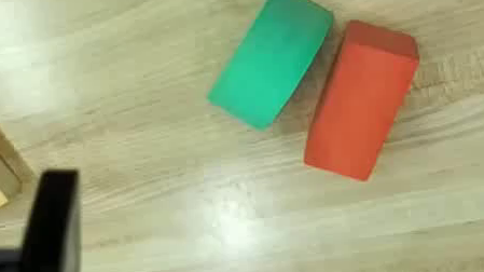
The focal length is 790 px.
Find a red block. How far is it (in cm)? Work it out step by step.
Pixel: (363, 97)
Endpoints: (335, 173), (387, 29)
Size in the image = √((387 − 335)² + (173 − 29)²) = 153 px
Physical size ≈ 8.2 cm
Depth = focal length × physical size ÷ size in the image = 790 × 8.2 ÷ 153 = 42.3 cm
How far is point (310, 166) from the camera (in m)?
0.481
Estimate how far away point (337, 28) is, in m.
0.440
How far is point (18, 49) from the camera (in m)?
0.496
